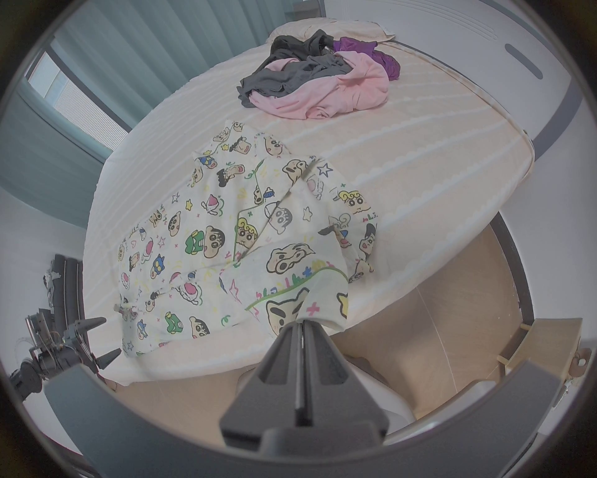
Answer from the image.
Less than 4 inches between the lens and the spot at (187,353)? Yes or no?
No

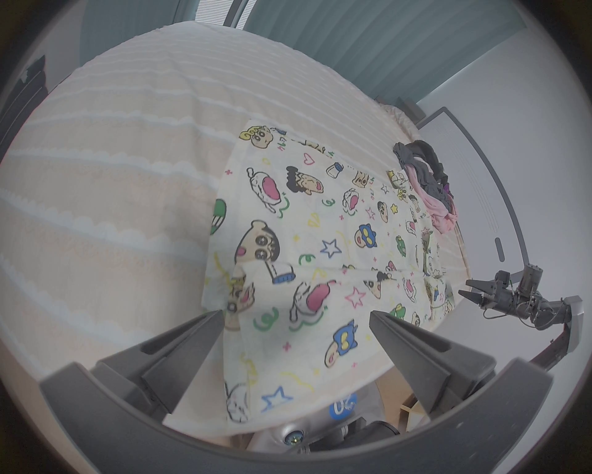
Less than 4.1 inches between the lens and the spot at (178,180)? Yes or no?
No

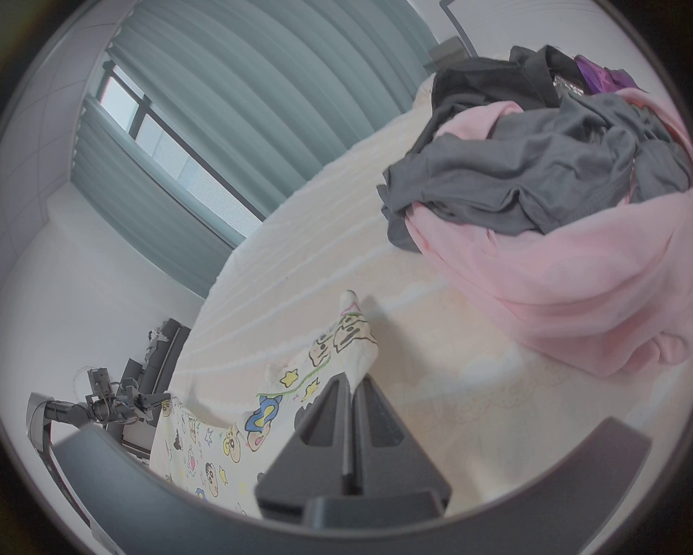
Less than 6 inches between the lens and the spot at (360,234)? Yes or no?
No

